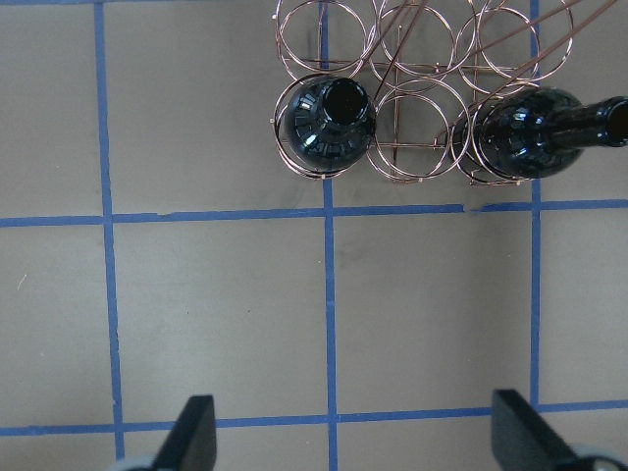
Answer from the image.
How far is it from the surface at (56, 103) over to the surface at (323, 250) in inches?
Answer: 13.1
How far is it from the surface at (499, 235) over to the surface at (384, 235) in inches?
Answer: 5.3
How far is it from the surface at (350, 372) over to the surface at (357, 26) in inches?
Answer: 15.4
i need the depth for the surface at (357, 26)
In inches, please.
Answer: 19.6
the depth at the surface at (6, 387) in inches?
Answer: 20.1
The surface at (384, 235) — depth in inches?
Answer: 20.3
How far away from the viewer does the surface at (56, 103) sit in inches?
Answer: 19.3
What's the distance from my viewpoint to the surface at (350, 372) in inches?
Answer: 20.7
